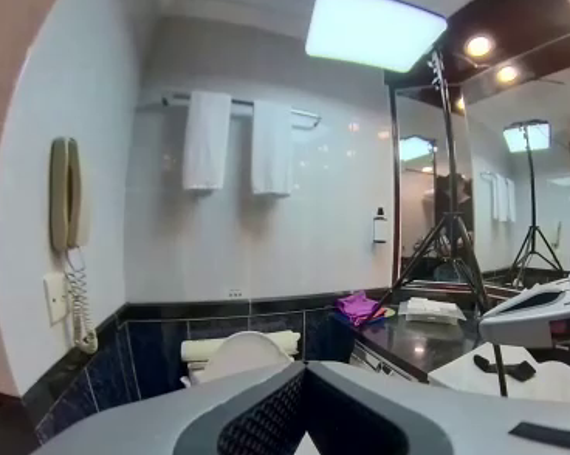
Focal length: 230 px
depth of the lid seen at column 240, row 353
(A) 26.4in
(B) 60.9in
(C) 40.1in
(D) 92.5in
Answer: A
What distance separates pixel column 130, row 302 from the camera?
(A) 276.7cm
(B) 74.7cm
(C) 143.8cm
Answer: B
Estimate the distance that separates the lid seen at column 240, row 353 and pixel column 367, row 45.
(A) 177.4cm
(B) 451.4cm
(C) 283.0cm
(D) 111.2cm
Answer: D
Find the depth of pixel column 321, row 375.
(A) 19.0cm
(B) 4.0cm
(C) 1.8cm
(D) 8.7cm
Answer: D
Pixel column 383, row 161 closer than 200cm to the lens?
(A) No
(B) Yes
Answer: B
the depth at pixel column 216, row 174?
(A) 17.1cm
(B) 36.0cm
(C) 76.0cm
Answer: C
